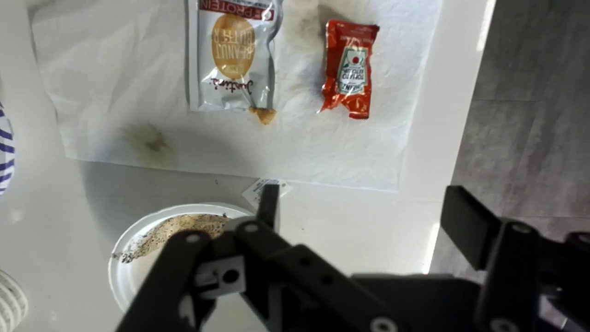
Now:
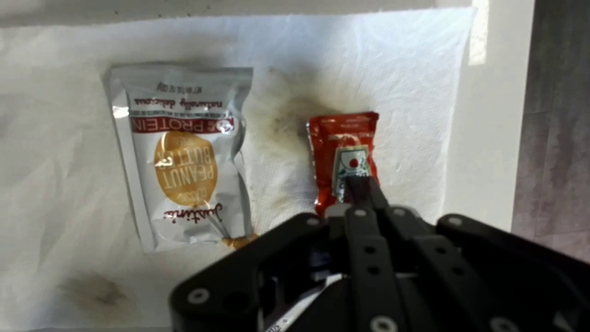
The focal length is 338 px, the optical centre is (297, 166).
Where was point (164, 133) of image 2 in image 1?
[222, 14]
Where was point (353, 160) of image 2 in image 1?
[355, 58]
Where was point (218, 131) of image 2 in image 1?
[262, 19]
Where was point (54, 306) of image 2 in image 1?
[114, 145]
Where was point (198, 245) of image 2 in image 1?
[230, 111]
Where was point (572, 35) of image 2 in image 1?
[574, 31]
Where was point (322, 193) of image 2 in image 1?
[328, 82]
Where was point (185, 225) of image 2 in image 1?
[223, 93]
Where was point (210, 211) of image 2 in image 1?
[243, 85]
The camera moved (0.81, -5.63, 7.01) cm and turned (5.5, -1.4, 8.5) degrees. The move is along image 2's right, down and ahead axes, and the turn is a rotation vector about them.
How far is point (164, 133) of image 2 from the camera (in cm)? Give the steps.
Same point in image 1: (222, 14)
Lens distortion: small
Corrected for the turn = (222, 14) rotated by (-5.5, 1.4, -8.5) degrees = (215, 64)
Parallax in y = 64 - 133 = -69 px
Pixels from centre = 64 - 166 = -102 px
Depth = (focal length · move down - pixels from centre · move ahead) / parallax = (338 · (-5.63) - (-102) · 7.01) / (-69) = (-1902.94 - (-715.02)) / (-69) = -1187.92 / (-69) = 17.2 cm
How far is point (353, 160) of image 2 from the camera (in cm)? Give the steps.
Same point in image 1: (355, 58)
Lens distortion: small
Corrected for the turn = (355, 58) rotated by (-5.5, 1.4, -8.5) degrees = (348, 85)
Parallax in y = 85 - 160 = -75 px
Pixels from centre = 85 - 166 = -81 px
Depth = (focal length · move down - pixels from centre · move ahead) / parallax = (338 · (-5.63) - (-81) · 7.01) / (-75) = (-1902.94 - (-567.81)) / (-75) = -1335.13 / (-75) = 17.8 cm
